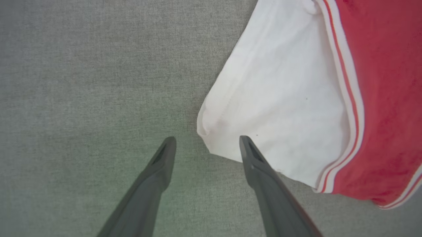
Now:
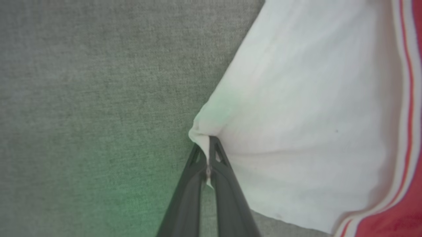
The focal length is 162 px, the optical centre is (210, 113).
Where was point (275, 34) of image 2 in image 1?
[254, 39]
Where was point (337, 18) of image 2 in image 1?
[296, 29]
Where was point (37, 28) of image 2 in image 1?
[101, 31]
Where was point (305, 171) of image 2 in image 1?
[283, 135]
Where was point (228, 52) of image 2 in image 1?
[223, 49]
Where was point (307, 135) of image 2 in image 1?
[281, 107]
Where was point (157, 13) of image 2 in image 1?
[179, 26]
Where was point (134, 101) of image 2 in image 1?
[161, 78]
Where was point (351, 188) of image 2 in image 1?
[323, 153]
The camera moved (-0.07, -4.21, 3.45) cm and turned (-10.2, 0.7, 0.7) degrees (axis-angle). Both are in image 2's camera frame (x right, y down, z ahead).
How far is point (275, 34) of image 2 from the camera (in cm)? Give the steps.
In image 1: (254, 39)
Lens distortion: small
Corrected for the turn = (254, 39) rotated by (10.2, -0.7, -0.7) degrees = (255, 0)
Parallax in y = 0 − 34 = -34 px
Pixels from centre = 0 − 113 = -113 px
Depth = (focal length × move down − pixels from centre × move ahead) / parallax = (162 × (-4.21) − (-113) × 3.45) / (-34) = (-682.02 − (-389.85)) / (-34) = -292.17 / (-34) = 8.6 cm
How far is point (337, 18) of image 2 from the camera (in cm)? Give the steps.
In image 1: (296, 29)
Lens distortion: too large to triangulate
Depth by eye ≈ 8.6 cm
